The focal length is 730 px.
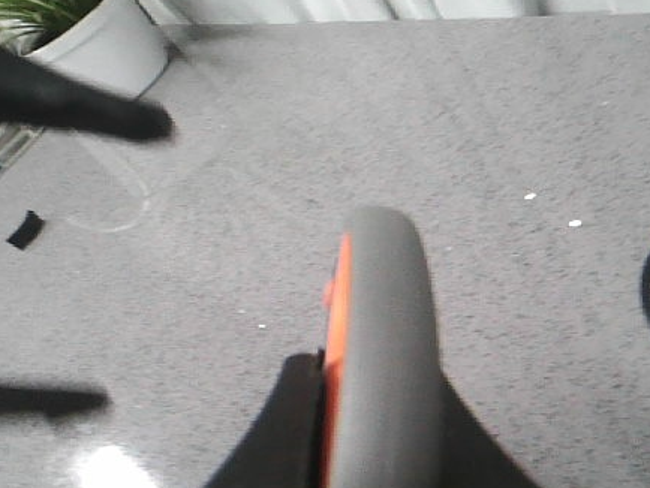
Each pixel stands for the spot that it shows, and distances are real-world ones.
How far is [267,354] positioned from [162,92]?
58.9cm

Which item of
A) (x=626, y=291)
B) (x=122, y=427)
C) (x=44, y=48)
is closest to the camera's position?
(x=626, y=291)

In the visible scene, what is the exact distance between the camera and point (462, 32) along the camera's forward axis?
2.293 ft

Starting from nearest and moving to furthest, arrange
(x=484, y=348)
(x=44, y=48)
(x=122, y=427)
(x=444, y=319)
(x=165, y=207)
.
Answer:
(x=484, y=348) → (x=444, y=319) → (x=122, y=427) → (x=165, y=207) → (x=44, y=48)

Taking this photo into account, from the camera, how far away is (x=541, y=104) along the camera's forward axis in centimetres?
56.6

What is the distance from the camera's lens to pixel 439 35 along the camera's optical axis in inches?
28.24

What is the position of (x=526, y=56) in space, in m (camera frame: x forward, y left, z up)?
(0.618, -0.173, 0.162)

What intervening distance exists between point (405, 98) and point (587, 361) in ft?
1.135

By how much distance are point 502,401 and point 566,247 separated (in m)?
0.111

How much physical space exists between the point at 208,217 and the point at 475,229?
0.303 metres

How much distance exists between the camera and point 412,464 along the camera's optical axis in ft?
0.233

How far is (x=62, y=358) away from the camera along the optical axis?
69.0cm

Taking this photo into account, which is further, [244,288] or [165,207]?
[165,207]

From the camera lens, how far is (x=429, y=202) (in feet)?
1.834

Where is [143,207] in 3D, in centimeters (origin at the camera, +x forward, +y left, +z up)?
(81.2, 19.8, 4.1)

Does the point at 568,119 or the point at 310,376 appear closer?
the point at 310,376

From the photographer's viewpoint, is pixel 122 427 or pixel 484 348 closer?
pixel 484 348

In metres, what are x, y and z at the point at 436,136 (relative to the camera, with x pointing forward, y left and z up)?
(0.611, -0.094, 0.090)

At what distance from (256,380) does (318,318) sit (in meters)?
0.062

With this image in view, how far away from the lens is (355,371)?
0.249 ft

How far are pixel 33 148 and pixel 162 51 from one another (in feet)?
0.841

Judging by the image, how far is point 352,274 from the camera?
0.286 ft

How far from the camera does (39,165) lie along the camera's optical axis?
107.5 cm
